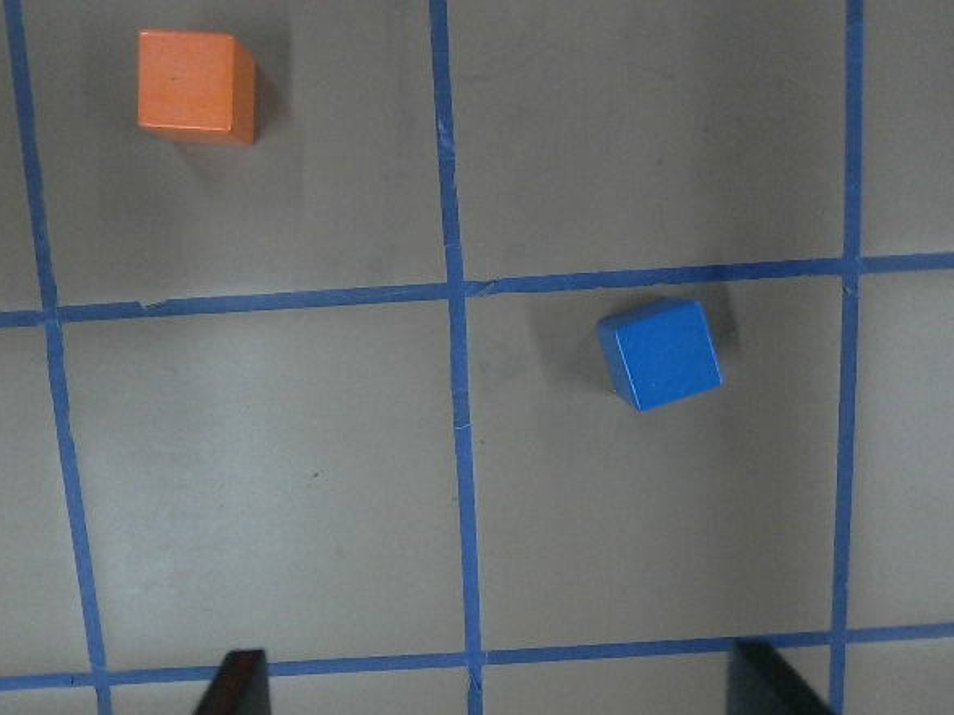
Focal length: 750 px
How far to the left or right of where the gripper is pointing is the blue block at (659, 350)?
108 mm to the right

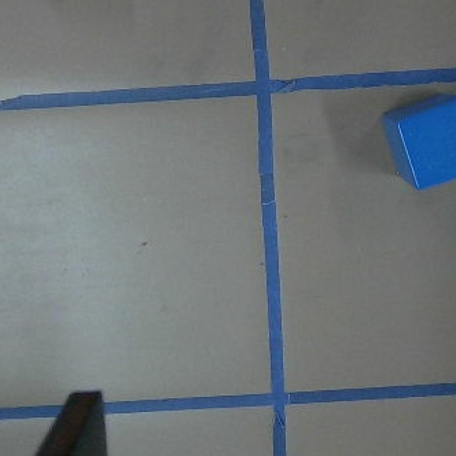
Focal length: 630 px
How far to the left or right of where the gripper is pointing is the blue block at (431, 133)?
106 mm to the right

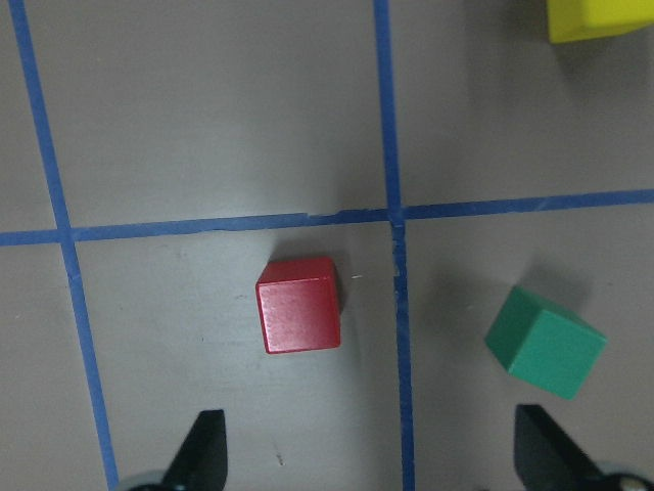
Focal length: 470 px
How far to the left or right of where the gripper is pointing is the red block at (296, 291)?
31 mm to the left

